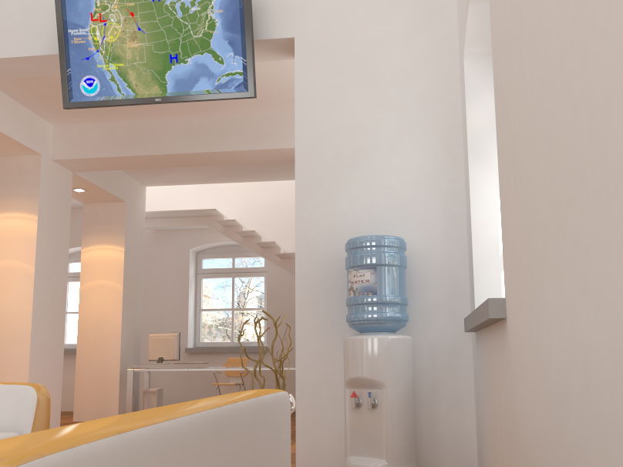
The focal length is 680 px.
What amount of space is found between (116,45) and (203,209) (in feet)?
18.2

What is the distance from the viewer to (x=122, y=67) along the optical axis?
189 inches

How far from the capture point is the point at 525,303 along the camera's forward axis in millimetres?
2233

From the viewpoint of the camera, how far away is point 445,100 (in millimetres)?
4560

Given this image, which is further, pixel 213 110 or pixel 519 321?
pixel 213 110

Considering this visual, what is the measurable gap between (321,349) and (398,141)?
4.80 feet

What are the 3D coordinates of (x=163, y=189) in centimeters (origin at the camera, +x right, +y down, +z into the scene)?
(-250, -74, 1162)

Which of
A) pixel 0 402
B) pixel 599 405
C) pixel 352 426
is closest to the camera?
pixel 599 405

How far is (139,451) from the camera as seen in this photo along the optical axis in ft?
3.35

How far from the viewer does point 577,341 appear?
60.6 inches

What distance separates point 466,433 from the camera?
4157 mm

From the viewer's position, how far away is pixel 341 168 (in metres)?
4.58

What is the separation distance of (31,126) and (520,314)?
6.30 metres

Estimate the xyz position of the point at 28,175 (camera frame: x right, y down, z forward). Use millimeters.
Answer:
(-3046, -625, 7413)

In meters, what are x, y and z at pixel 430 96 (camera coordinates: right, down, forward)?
(0.80, -0.91, 4.58)

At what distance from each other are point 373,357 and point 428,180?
4.21 feet

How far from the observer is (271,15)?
486 centimetres

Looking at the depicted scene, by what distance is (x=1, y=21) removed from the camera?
5.17 m

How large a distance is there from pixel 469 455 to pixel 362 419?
769mm

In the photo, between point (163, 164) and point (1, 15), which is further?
point (163, 164)

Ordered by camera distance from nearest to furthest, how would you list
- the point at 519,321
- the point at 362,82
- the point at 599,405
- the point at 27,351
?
1. the point at 599,405
2. the point at 519,321
3. the point at 362,82
4. the point at 27,351

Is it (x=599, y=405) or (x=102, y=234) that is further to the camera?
(x=102, y=234)

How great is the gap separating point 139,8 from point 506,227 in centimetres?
327
